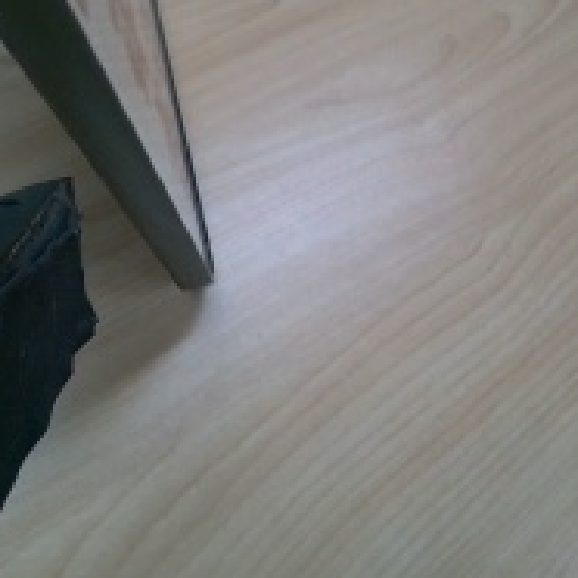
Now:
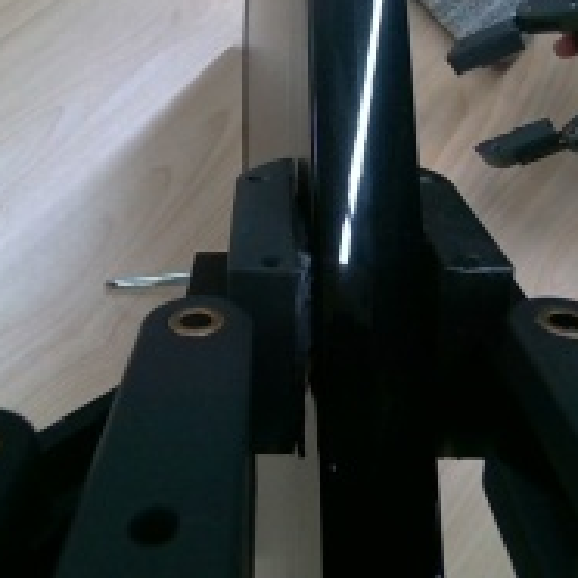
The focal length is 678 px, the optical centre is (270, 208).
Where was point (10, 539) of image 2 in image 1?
on the gripper
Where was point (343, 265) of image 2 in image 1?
moved
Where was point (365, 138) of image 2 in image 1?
moved
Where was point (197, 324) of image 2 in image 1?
on the gripper
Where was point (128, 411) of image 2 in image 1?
on the gripper
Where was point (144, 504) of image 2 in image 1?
on the gripper
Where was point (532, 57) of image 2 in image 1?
out of view
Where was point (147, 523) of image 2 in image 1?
on the gripper
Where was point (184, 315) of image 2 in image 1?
on the gripper
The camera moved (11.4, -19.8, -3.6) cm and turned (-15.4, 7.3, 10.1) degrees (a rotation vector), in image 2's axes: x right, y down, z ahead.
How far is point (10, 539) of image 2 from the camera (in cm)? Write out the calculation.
Same point in image 1: it moves with the camera, so can't triangulate
Depth ~ 5.4 cm
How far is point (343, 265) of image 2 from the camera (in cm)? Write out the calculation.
Same point in image 1: it moved, so can't triangulate
Depth ~ 8.2 cm
